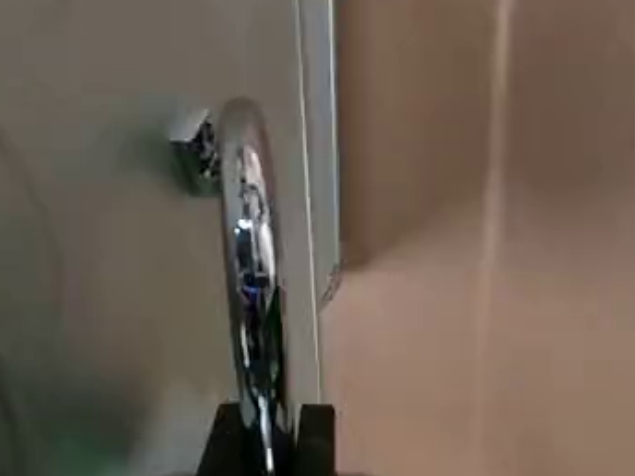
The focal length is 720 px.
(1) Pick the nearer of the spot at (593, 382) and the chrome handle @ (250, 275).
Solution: the chrome handle @ (250, 275)
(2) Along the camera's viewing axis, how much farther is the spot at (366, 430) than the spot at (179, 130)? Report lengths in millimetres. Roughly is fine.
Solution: 298 mm
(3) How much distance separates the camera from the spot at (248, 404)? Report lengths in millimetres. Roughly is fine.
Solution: 141 mm
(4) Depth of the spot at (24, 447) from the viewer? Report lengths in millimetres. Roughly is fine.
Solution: 129 mm
